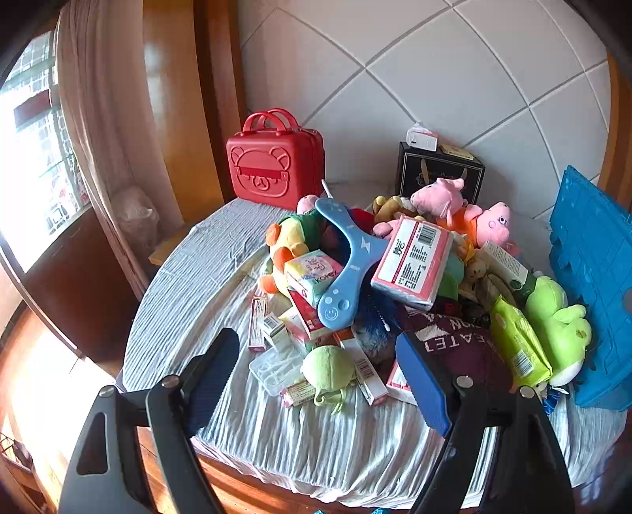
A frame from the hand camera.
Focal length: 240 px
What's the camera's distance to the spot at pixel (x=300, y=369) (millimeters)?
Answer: about 351 mm
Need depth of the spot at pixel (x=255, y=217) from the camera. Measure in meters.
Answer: about 0.695 m
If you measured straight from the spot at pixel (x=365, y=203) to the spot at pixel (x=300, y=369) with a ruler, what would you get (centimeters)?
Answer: about 54.6 cm
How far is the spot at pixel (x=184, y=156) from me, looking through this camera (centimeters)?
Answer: about 80.4 cm
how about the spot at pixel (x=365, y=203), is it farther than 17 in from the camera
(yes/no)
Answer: yes
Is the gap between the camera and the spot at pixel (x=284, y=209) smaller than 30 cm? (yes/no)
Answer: no
